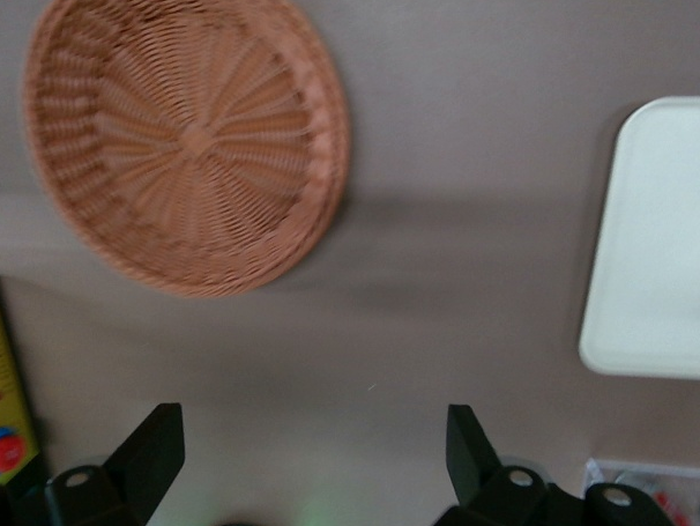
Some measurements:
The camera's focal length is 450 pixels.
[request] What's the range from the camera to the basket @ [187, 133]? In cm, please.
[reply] 43.2
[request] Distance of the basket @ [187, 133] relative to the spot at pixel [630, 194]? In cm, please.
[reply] 41.9
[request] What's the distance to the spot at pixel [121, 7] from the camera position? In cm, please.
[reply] 38.6
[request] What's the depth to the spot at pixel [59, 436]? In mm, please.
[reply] 605
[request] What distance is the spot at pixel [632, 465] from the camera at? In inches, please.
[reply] 19.9
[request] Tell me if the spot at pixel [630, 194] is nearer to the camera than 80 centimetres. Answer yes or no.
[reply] yes
